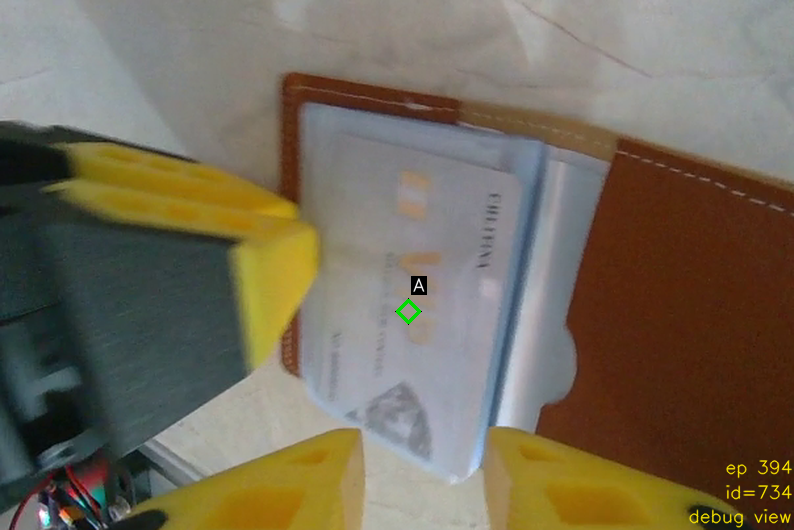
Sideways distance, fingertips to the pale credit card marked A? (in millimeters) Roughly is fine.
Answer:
Left 3 mm.
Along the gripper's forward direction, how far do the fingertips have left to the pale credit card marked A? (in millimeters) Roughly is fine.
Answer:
51 mm.
